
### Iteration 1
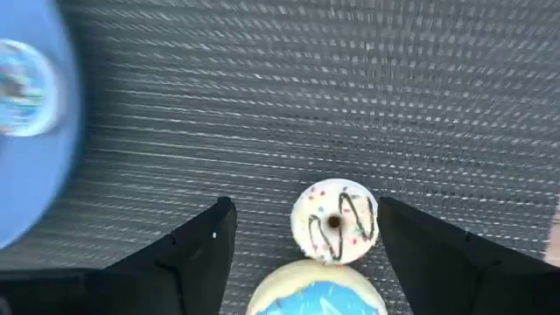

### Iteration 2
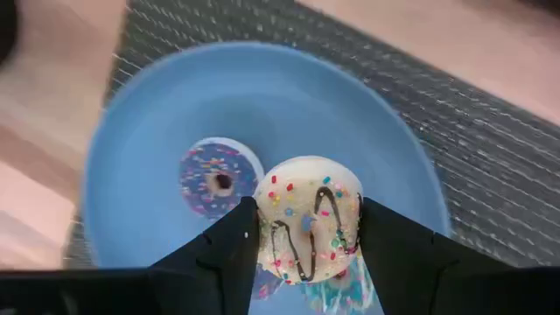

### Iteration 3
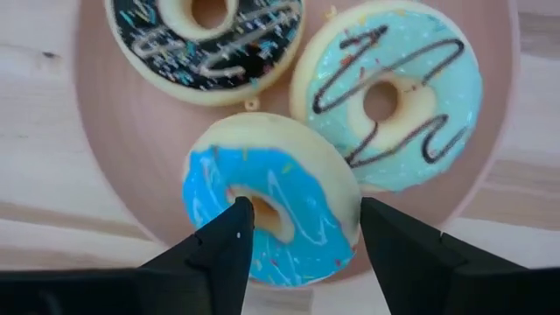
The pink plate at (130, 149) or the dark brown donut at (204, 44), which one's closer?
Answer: the dark brown donut
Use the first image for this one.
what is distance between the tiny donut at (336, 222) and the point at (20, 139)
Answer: 7.7 inches
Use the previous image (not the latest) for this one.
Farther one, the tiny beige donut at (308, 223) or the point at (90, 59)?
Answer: the point at (90, 59)
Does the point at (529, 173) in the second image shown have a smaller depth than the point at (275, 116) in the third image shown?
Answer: no
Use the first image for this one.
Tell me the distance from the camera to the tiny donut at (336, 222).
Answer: 6.3 inches
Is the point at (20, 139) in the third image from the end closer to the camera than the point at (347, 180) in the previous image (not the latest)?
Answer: no
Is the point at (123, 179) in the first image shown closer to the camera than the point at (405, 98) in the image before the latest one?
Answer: no
